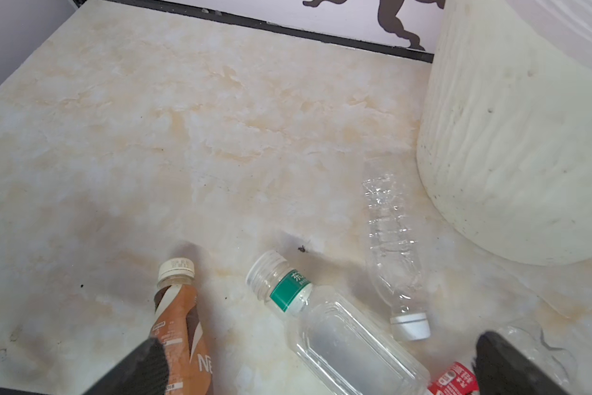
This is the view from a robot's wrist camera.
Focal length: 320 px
The lateral shift required before the jaws line up with the bin at (568, 144) is 135mm to the right.
The approach depth from the fingertips to the bin at (568, 144) is about 94mm.
